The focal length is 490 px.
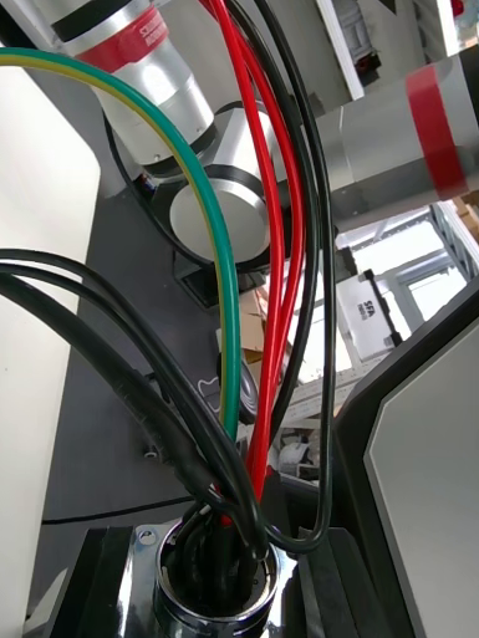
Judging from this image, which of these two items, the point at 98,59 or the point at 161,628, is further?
the point at 98,59

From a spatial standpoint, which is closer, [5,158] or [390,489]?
[390,489]

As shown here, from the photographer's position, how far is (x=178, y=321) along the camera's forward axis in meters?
2.495

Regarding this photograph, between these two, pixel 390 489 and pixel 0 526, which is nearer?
pixel 390 489

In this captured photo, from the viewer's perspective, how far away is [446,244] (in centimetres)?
346.9

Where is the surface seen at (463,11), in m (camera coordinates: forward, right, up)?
(2.387, 1.090, 1.500)

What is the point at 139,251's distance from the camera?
2.386 m

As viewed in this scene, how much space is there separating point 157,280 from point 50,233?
5.898 ft

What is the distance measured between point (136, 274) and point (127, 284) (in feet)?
0.415

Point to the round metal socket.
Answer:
(203, 612)

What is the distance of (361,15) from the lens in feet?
7.888

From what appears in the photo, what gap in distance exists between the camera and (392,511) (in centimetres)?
19.4

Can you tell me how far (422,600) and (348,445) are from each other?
68 millimetres

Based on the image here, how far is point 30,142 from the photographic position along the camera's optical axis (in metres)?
0.700

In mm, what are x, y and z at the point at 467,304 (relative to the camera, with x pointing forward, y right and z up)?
(208, 96, 6)

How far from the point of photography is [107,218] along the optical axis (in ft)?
7.243

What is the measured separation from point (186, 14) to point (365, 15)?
1.370 m

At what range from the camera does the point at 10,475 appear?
0.443 m
